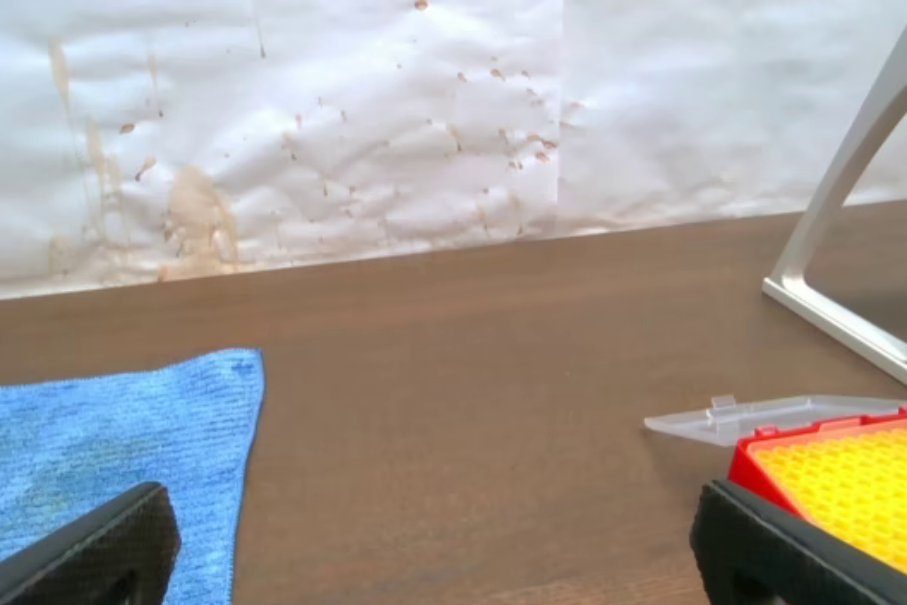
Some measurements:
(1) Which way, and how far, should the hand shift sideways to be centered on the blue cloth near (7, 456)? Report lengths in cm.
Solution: left by 28.5
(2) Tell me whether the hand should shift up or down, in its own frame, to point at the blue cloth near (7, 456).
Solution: down
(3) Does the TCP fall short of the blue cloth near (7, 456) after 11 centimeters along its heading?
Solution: Yes.
